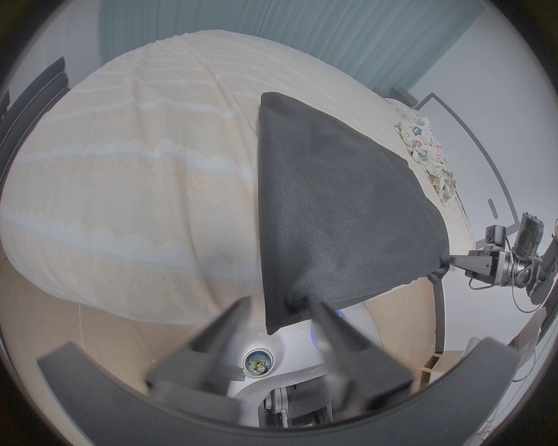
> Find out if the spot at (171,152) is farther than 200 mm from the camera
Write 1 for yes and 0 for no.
0
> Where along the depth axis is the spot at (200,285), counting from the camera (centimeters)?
About 8.2 cm
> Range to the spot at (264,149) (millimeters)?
About 122 mm
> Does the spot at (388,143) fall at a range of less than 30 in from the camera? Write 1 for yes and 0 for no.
1
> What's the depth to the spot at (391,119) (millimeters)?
About 566 mm
